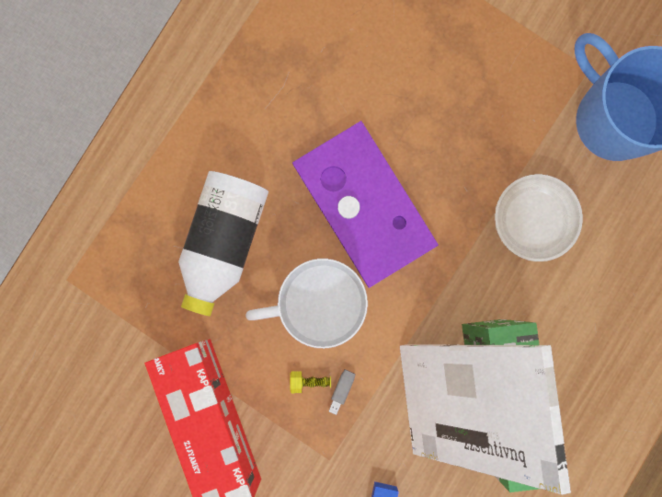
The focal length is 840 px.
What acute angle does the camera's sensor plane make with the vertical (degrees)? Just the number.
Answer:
86
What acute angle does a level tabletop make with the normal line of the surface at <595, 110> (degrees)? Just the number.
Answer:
2
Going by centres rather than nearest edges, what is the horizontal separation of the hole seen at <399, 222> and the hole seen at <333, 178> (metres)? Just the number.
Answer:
0.080
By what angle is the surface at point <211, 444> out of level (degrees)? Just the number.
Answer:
0
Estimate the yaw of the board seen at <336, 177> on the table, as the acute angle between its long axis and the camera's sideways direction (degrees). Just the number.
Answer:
59
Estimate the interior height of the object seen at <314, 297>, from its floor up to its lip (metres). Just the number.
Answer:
0.062
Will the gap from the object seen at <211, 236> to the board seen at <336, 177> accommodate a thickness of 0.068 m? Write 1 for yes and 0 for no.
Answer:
0
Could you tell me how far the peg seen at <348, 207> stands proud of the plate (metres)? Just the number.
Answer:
0.008
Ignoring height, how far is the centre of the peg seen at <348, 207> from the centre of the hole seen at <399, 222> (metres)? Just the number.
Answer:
0.053
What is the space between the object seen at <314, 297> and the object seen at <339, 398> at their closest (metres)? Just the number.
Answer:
0.030
